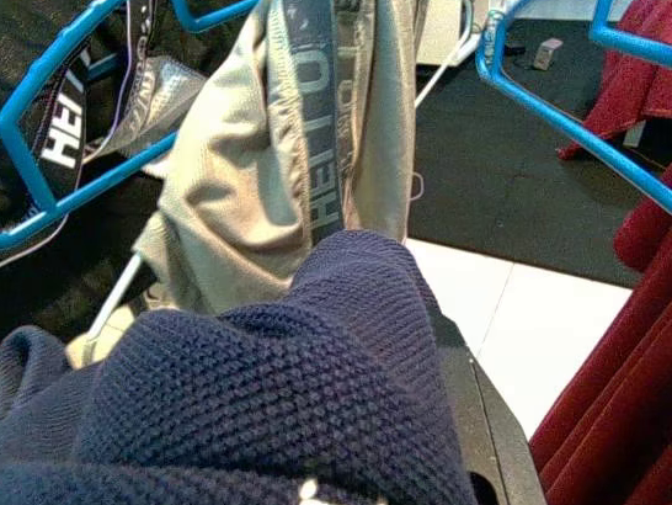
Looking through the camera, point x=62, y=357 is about 114 mm away.
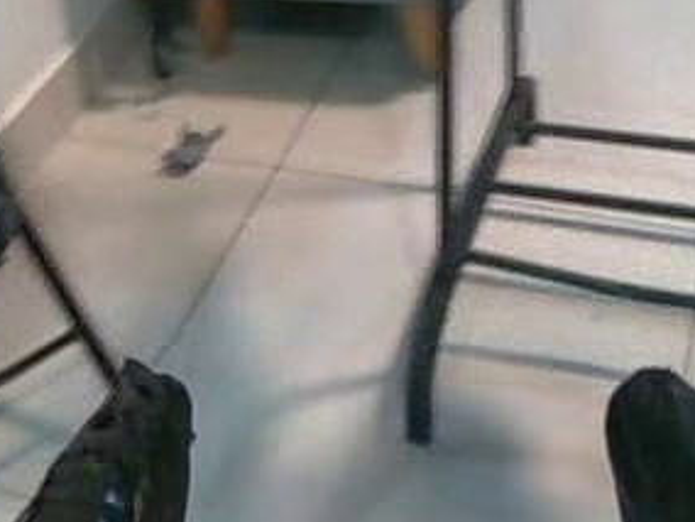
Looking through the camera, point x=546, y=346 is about 1005 mm away.
